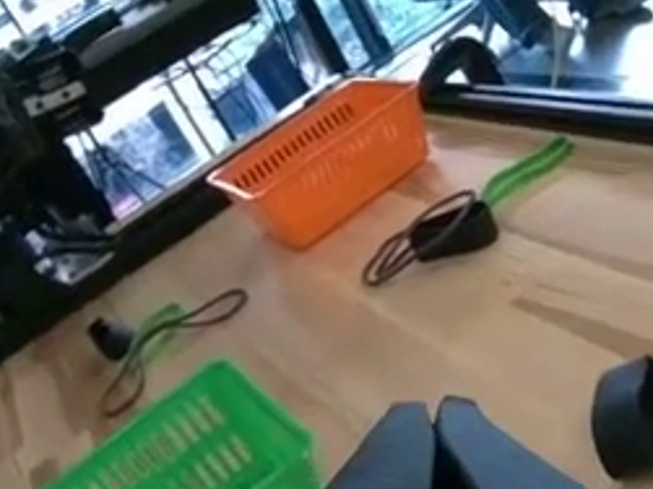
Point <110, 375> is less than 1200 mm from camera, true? yes
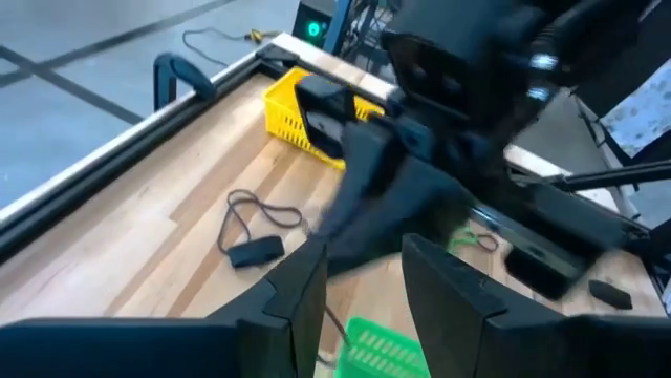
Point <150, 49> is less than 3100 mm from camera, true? yes
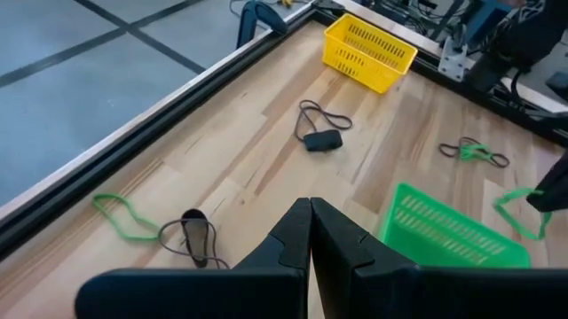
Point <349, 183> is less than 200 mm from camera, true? no
